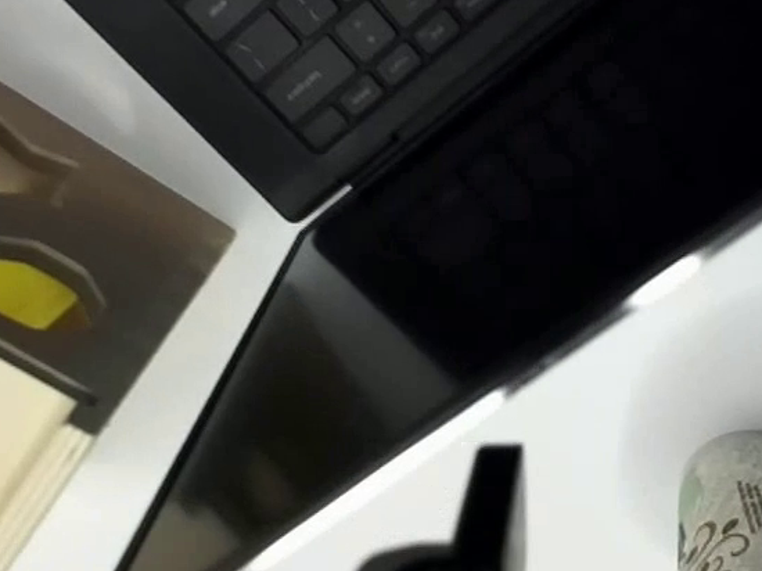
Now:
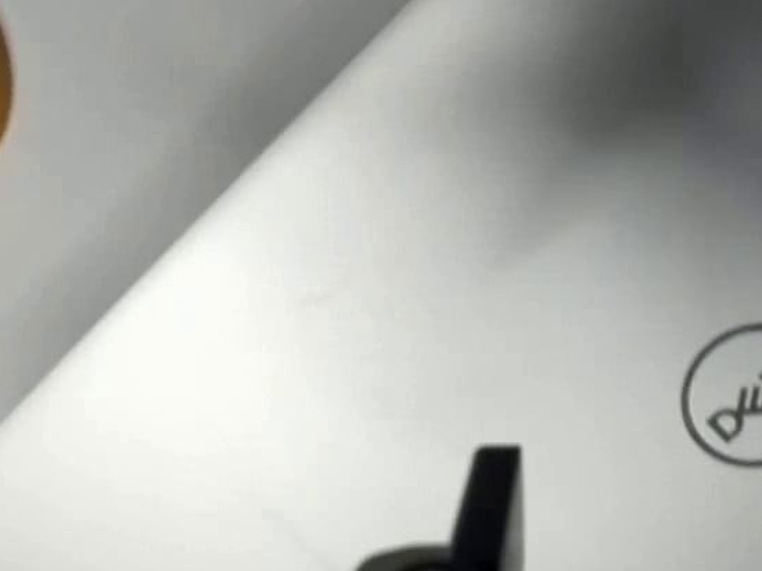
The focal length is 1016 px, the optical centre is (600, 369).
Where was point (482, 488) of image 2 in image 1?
on the gripper
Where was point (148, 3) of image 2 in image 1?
out of view
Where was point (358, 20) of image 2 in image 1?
out of view
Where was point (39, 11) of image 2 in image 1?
out of view
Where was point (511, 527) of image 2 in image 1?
on the gripper
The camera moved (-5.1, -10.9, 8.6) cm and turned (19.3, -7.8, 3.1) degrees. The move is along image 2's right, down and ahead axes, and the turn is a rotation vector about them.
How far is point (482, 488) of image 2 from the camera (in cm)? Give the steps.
Match in image 1: it moves with the camera, so can't triangulate
Estimated depth ≈ 14.0 cm
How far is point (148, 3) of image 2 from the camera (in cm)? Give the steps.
Match in image 1: out of view, so can't triangulate
Estimated depth ≈ 26.1 cm
